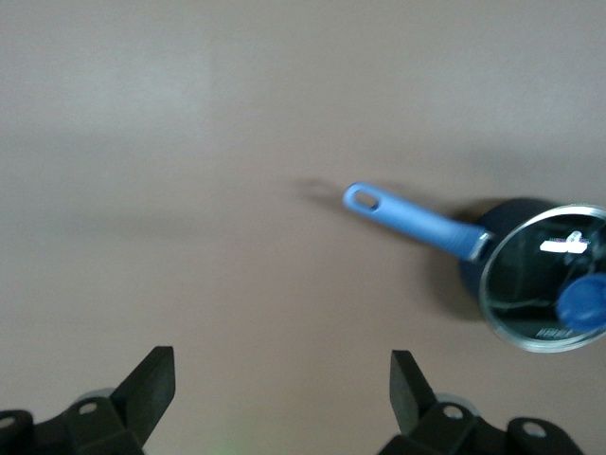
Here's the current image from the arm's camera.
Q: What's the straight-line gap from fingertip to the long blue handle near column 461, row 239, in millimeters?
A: 288 millimeters
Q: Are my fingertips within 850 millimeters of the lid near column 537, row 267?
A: Yes
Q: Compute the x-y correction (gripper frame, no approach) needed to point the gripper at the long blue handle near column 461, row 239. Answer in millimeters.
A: Right: 175 millimeters and up: 34 millimeters
